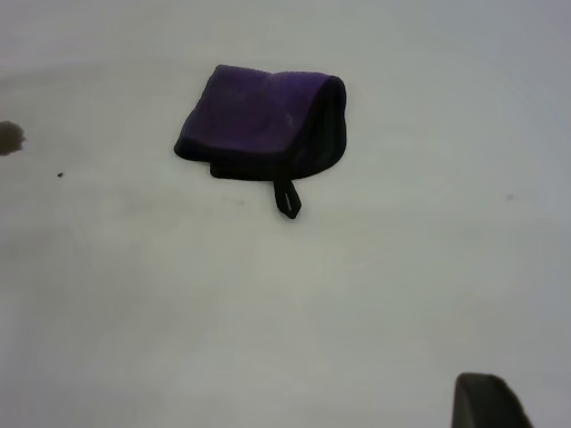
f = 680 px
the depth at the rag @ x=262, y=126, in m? About 0.582 meters.
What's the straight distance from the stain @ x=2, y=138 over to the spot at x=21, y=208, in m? About 0.076 meters.
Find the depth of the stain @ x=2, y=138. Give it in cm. About 58.4 centimeters.
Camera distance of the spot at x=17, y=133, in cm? About 58.7 centimeters.
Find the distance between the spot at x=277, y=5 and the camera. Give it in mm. About 671 millimeters.
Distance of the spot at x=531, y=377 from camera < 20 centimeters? No.
